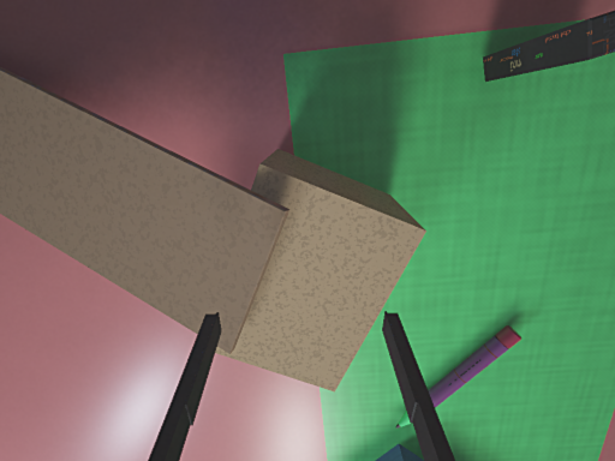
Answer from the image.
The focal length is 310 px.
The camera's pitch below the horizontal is 70°.
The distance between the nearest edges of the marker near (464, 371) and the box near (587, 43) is 174 millimetres.
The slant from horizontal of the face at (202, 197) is 17°.
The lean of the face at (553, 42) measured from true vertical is 0°.
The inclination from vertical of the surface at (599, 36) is 90°.
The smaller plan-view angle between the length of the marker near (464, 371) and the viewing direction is 35°.
